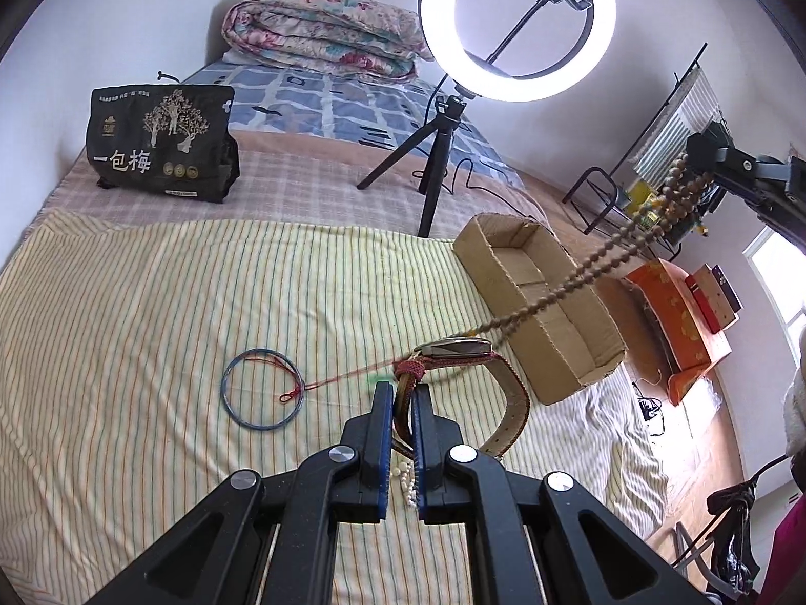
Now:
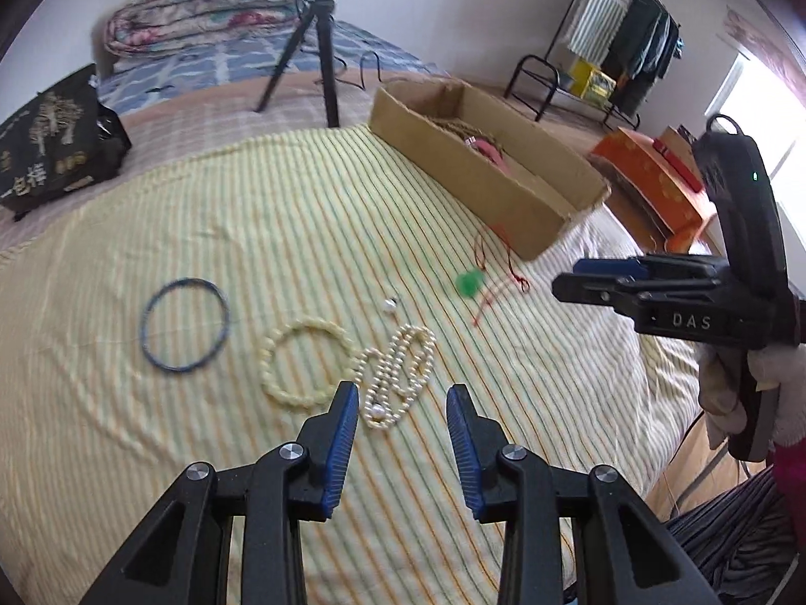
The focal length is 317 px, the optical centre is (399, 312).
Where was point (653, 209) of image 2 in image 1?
[668, 343]
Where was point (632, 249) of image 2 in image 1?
[629, 400]
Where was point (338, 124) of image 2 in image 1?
[428, 235]
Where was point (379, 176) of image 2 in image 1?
[452, 303]
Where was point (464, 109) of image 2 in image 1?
[531, 246]
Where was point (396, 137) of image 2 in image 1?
[474, 269]
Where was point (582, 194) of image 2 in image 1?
[603, 350]
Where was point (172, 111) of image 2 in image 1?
[281, 150]
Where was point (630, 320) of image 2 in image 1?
[606, 462]
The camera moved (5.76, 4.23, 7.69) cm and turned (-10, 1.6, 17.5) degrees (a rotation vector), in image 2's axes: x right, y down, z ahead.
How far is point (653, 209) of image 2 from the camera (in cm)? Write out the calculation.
In image 1: (668, 343)
Lens distortion: too large to triangulate
Estimated depth ≈ 114.7 cm
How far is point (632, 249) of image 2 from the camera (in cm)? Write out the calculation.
In image 1: (629, 400)
Lens distortion: too large to triangulate
Estimated depth ≈ 35.6 cm
